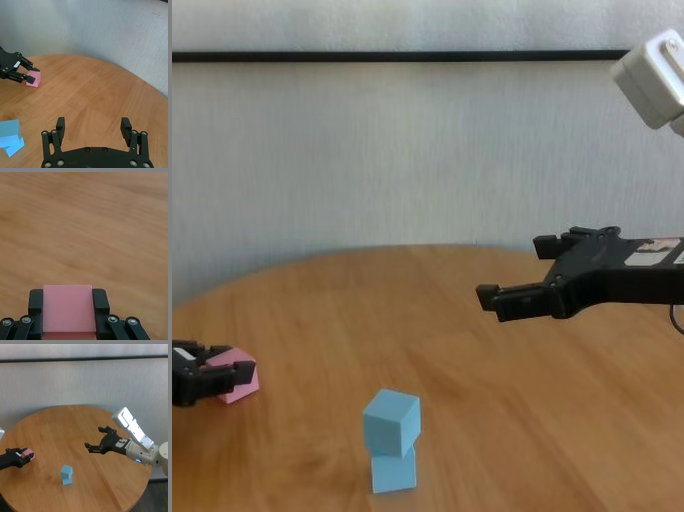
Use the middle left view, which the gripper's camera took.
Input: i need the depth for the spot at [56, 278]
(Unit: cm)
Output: about 22.1 centimeters
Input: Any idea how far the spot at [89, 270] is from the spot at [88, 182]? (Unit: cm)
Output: about 11.1 centimeters
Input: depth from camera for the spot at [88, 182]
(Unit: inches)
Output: about 11.7 inches
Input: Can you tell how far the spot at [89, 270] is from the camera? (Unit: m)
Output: about 0.227 meters
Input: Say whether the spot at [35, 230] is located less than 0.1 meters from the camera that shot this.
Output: nope
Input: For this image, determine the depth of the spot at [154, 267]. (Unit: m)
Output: about 0.235 meters
